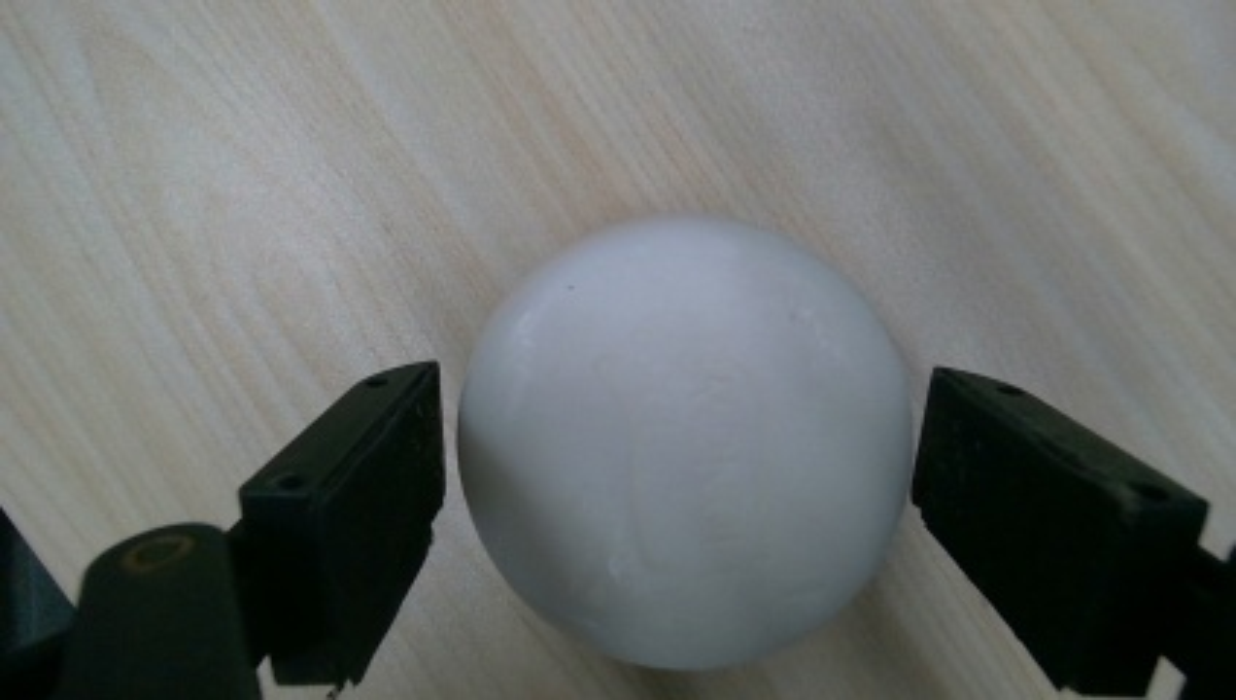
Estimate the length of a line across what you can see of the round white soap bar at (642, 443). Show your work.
Actual size ≈ 5.8 cm
Edge pixels: (459, 443), (908, 443)
Apparent size = 908 − 459 = 449 px
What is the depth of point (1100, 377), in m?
0.12
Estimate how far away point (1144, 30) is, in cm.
11.5
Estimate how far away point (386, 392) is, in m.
0.08
